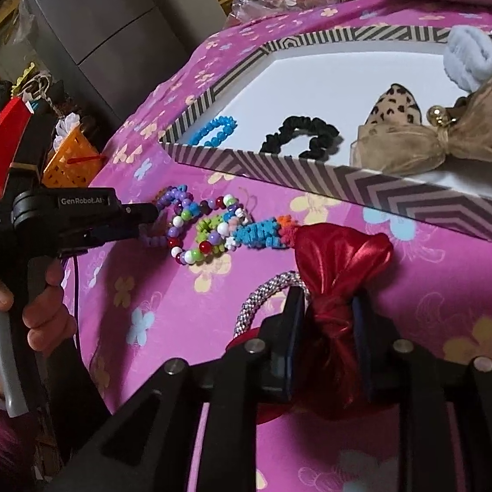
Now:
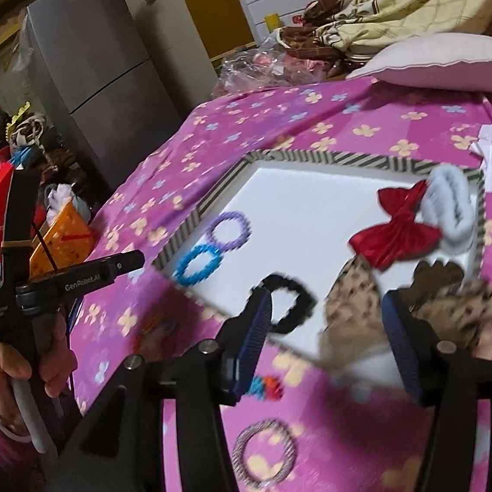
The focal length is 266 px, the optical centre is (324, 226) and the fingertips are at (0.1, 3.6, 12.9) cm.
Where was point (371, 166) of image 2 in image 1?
[392, 38]
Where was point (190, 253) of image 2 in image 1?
[203, 129]
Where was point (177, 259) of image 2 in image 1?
[187, 137]
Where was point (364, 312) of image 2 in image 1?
[405, 124]
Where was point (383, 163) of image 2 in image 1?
[405, 34]
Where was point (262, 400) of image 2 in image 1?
[276, 246]
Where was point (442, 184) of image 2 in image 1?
[464, 35]
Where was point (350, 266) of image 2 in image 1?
[385, 95]
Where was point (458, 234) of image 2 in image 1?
[489, 66]
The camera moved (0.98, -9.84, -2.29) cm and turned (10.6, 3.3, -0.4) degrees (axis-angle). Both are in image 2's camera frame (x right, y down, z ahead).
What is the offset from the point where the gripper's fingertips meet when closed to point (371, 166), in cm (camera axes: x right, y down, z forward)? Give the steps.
In image 1: (392, 38)
Lens distortion: too large to triangulate
Depth ≈ 31.0 cm
Right of the camera ≈ 5.6 cm
Down from the camera ≈ -7.2 cm
Offset = (right, down, depth) - fingertips = (5.6, -7.2, 31.0) - (0.1, 3.6, 12.9) = (5.5, -10.8, 18.1) cm
If I closed now, would that point be between the fingertips? no
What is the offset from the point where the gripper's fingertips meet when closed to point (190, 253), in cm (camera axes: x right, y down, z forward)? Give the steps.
In image 1: (203, 129)
Lens distortion: too large to triangulate
Depth ≈ 31.4 cm
Right of the camera ≈ -17.4 cm
Down from the camera ≈ 3.5 cm
Offset = (right, down, depth) - fingertips = (-17.4, 3.5, 31.4) - (0.1, 3.6, 12.9) = (-17.5, -0.1, 18.5) cm
If I closed now, would that point be between the fingertips? no
